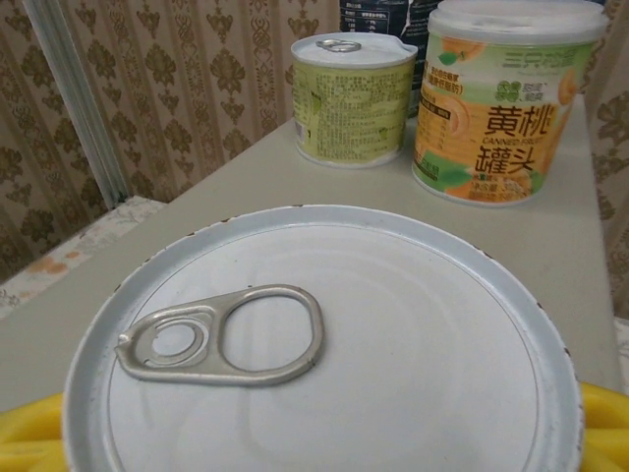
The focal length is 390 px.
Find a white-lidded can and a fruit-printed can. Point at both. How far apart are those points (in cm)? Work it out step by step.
White-lidded can: at (352, 78), depth ≈ 20.2 cm
Fruit-printed can: at (505, 61), depth ≈ 15.8 cm
Offset in the image plane ≈ 6.1 cm
Depth offset = 20.2 - 15.8 = 4.4 cm
Total distance = √(offset in the image plane² + depth offset²) = √(6.1² + 4.4²) = 7.5 cm
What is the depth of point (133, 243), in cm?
18.2
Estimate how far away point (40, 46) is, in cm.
70.2
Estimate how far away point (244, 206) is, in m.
0.205
